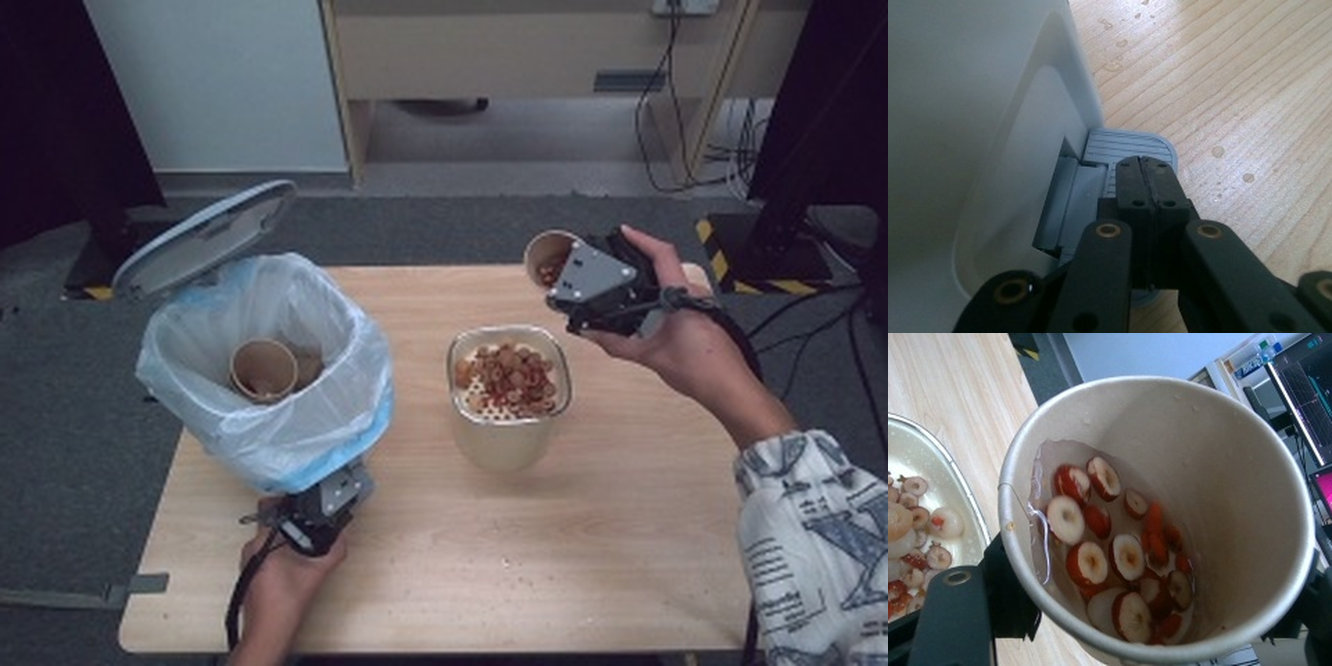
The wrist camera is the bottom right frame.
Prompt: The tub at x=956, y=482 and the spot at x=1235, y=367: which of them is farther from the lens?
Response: The spot at x=1235, y=367.

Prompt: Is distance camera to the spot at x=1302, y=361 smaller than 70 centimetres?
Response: No.

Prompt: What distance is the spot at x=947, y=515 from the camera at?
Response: 20.4 centimetres.

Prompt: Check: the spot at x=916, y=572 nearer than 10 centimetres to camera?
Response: No.

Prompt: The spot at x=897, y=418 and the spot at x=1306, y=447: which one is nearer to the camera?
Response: The spot at x=897, y=418.

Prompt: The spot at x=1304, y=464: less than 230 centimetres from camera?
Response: Yes.

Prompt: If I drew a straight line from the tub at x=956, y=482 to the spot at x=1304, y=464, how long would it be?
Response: 177.7 centimetres.

